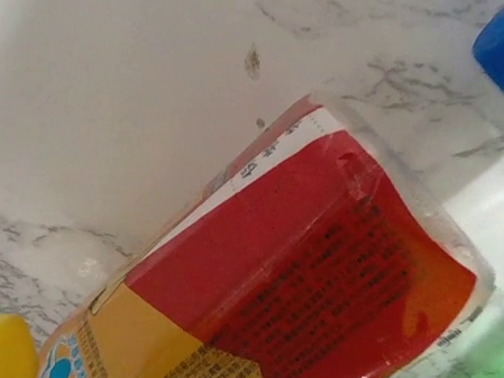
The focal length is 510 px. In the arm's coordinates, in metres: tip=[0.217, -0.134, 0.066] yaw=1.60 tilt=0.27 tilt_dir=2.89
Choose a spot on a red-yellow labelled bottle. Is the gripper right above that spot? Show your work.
Red-yellow labelled bottle: at (261, 319)
Going straight down, the gripper lands at: (290, 345)
Offset right in the picture ~ -0.006 m
Offset up in the picture ~ 0.006 m
Picture right, in the arm's axes = (cos(yaw), sin(yaw)) = (cos(1.60), sin(1.60)) = (-0.029, 1.000)
Picture up, in the arm's axes = (-sin(yaw), cos(yaw)) = (-1.000, -0.029)
Move = offset right * picture right + offset up * picture up = -0.006 * (-0.029, 1.000) + 0.006 * (-1.000, -0.029) = (-0.006, -0.006) m
Target = tip + move = (0.217, -0.134) + (-0.006, -0.006) = (0.211, -0.140) m
Distance to move = sqrt((-0.006)**2 + (-0.006)**2) = 0.008 m
Lined up (within 0.02 m)? 0.008 < 0.02, so yes
